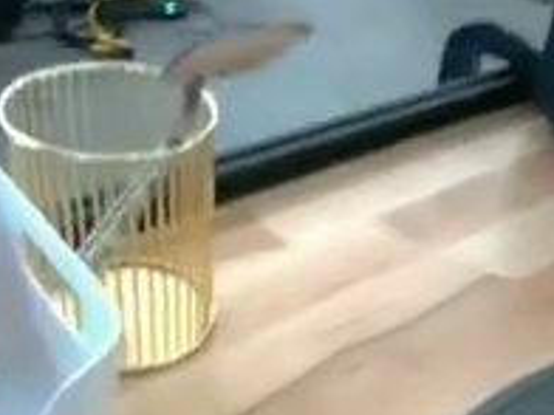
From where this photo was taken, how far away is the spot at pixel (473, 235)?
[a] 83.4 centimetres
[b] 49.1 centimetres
[b]
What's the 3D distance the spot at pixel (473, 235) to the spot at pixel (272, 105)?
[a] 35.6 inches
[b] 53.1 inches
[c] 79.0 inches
[c]
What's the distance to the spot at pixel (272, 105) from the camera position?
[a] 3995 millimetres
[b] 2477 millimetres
[b]
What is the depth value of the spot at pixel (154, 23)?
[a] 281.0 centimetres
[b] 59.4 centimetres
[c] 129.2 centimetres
[a]
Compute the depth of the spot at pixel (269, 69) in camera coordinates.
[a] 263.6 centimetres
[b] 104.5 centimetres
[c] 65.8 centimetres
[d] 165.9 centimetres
[a]
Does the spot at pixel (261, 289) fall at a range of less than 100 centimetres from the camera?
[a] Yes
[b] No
[a]
